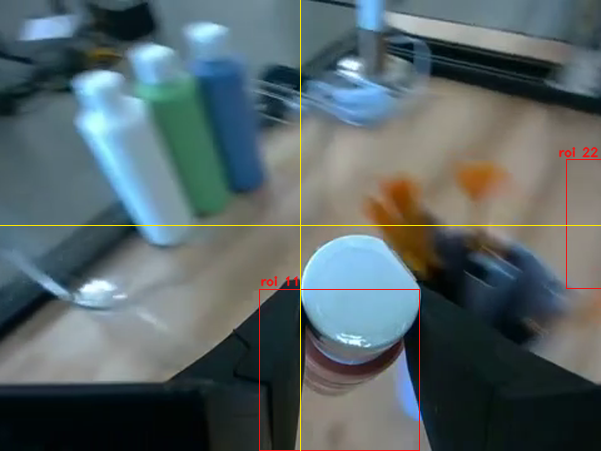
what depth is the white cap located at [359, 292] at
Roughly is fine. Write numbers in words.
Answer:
nine centimetres
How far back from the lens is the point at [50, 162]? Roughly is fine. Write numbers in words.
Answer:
two hundred four centimetres
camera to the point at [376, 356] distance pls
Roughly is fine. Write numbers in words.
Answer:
ten centimetres
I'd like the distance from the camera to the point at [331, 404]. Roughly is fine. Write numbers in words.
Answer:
twenty-nine centimetres
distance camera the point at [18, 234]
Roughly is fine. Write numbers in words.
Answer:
one hundred sixty-nine centimetres
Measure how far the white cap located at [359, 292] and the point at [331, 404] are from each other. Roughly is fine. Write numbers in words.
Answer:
twenty-three centimetres
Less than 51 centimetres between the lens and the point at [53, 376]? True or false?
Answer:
true
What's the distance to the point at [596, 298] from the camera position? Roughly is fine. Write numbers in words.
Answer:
thirty-two centimetres
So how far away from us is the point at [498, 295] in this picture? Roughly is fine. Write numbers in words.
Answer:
nineteen centimetres
